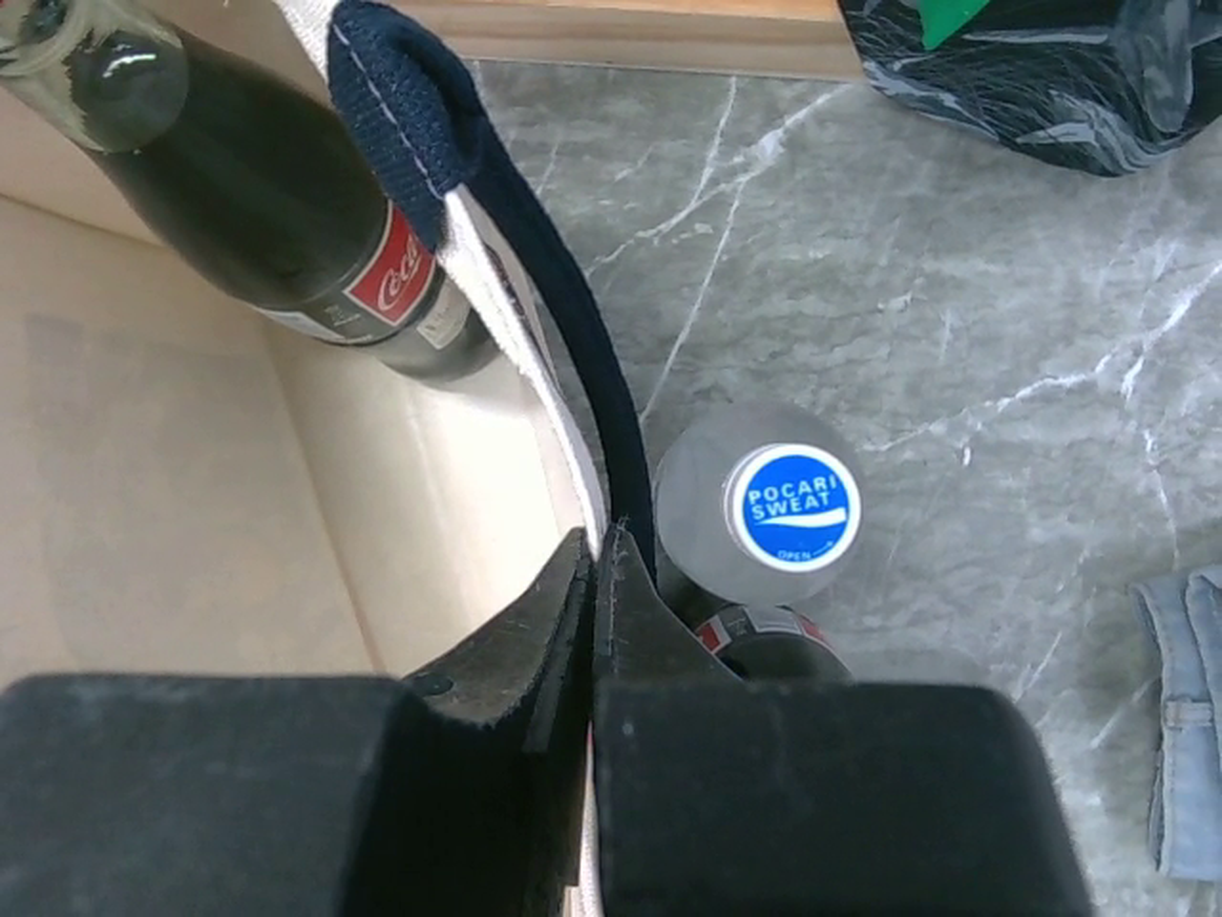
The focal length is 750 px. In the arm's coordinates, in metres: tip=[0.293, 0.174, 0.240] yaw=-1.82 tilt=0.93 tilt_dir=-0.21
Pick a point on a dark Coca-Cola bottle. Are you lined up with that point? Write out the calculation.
Dark Coca-Cola bottle: at (235, 167)
Going straight down, the gripper lands at: (642, 514)
Offset right in the picture ~ -0.081 m
Offset up in the picture ~ 0.082 m
Picture right, in the arm's axes = (cos(yaw), sin(yaw)) = (cos(-1.82), sin(-1.82)) = (-0.247, -0.969)
Picture up, in the arm's axes = (-sin(yaw), cos(yaw)) = (0.969, -0.247)
Move = offset right * picture right + offset up * picture up = -0.081 * (-0.247, -0.969) + 0.082 * (0.969, -0.247) = (0.099, 0.058) m
Goal = tip + move = (0.293, 0.174) + (0.099, 0.058) = (0.392, 0.232) m
Length of the move = sqrt(0.099**2 + 0.058**2) = 0.115 m
Lined up (within 0.02 m)? 0.115 >= 0.02, so no
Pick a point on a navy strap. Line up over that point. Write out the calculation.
Navy strap: at (405, 96)
Going straight down, the gripper lands at: (642, 514)
Offset right in the picture ~ -0.028 m
Offset up in the picture ~ 0.074 m
Picture right, in the arm's axes = (cos(yaw), sin(yaw)) = (cos(-1.82), sin(-1.82)) = (-0.247, -0.969)
Picture up, in the arm's axes = (-sin(yaw), cos(yaw)) = (0.969, -0.247)
Move = offset right * picture right + offset up * picture up = -0.028 * (-0.247, -0.969) + 0.074 * (0.969, -0.247) = (0.079, 0.009) m
Goal = tip + move = (0.293, 0.174) + (0.079, 0.009) = (0.372, 0.183) m
Length of the move = sqrt(0.079**2 + 0.009**2) = 0.080 m
Lined up already (within 0.02 m)? 0.080 >= 0.02, so no
